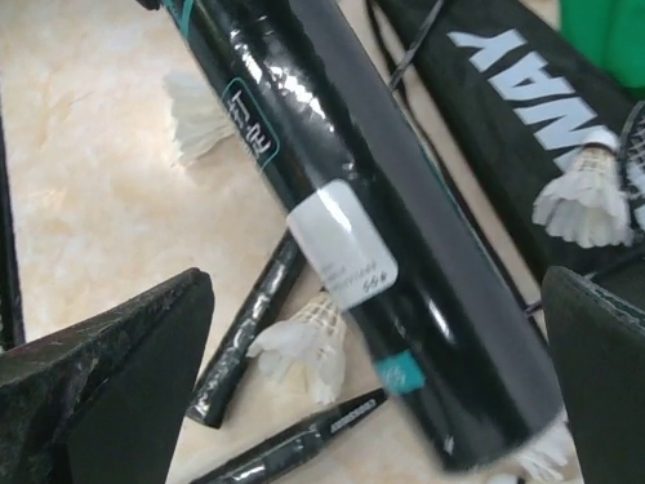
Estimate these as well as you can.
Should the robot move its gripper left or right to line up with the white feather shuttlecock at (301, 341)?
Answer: Left
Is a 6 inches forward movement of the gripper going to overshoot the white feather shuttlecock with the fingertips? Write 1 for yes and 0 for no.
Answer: 1
